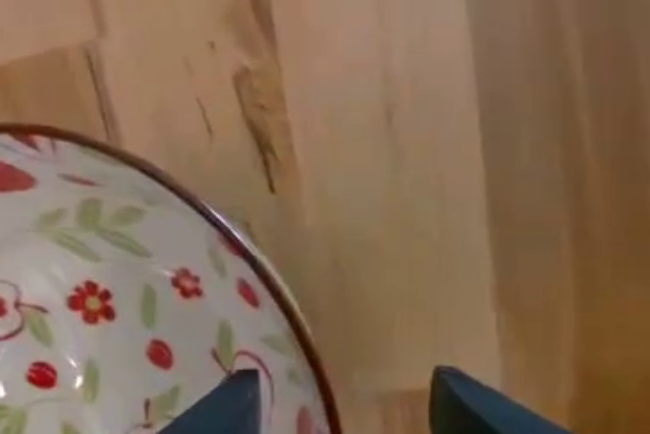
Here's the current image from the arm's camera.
Measured against the claw, the cherry-patterned bowl located at (49,299) lies left.
The approach-axis offset between the TCP and the cherry-patterned bowl located at (49,299) is 5.8 cm.
